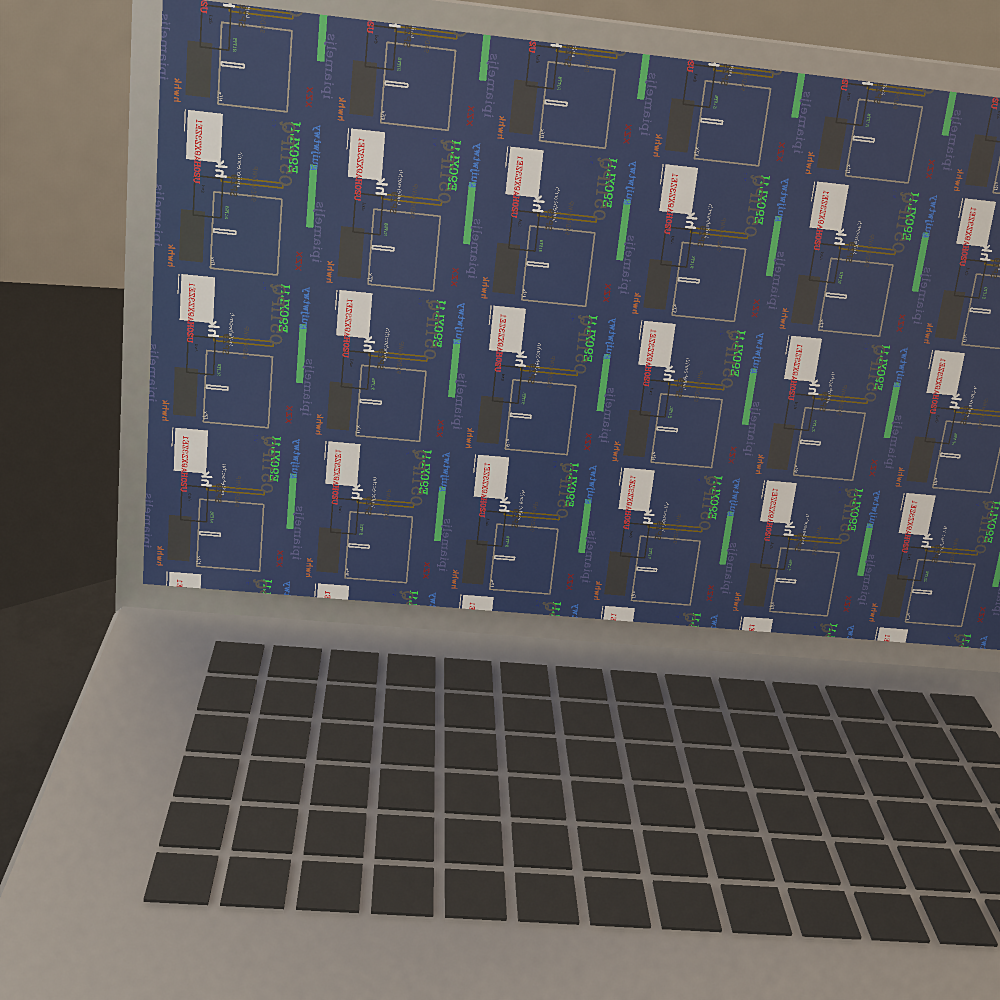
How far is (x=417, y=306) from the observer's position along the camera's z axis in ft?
1.289

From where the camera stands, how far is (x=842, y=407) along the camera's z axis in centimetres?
41.2

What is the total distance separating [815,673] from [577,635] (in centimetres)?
8.5

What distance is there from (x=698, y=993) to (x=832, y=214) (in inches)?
9.55

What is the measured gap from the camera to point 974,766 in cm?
39.1

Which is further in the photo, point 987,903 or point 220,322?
point 220,322

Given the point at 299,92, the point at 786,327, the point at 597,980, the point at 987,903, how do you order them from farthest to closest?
the point at 786,327 > the point at 299,92 > the point at 987,903 > the point at 597,980

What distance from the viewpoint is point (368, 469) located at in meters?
0.406

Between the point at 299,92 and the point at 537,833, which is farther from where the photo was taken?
the point at 299,92

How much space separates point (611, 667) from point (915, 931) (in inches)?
5.14

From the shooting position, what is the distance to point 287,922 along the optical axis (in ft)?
0.996

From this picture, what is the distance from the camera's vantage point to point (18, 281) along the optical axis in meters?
3.015

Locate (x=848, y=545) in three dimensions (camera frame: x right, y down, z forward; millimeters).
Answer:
(122, 16, 425)

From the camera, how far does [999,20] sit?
3.108 m

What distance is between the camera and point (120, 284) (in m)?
3.061

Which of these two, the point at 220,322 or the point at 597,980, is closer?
the point at 597,980

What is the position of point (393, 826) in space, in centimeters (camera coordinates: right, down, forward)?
(-3.0, 9.1, 33.6)

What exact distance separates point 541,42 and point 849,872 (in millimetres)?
263

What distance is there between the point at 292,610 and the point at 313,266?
0.117 m

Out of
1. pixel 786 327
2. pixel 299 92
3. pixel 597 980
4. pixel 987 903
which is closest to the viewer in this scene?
pixel 597 980

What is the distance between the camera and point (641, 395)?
15.98 inches

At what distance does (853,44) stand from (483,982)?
3.189 metres

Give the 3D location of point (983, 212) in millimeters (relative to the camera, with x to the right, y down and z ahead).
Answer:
(159, -95, 398)
